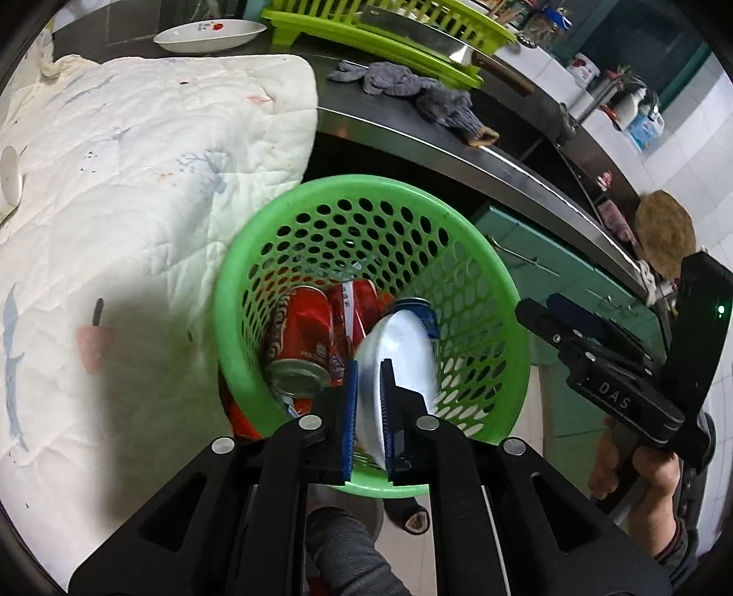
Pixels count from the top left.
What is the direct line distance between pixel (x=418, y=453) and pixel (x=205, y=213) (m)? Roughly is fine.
Just about 0.20 m.
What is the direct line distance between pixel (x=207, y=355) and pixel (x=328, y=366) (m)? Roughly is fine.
Just about 0.11 m.
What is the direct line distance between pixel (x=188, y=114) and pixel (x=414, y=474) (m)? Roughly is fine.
Just about 0.27 m.
